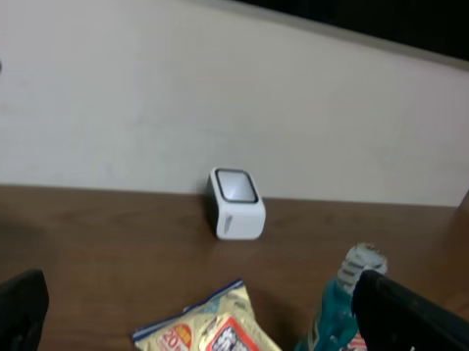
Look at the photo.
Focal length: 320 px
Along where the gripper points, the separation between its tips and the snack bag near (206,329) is 5.3 in.
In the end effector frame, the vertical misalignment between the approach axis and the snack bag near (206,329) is 7.5 in down.
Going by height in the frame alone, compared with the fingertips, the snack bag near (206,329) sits lower.
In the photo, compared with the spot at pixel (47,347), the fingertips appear higher.
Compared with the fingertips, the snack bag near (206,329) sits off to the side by 0.3 in right.
